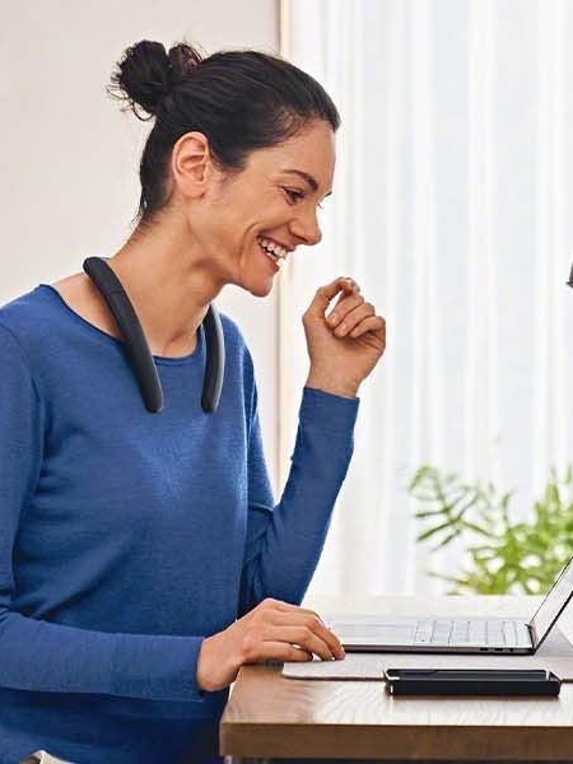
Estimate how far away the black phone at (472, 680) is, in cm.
257.4
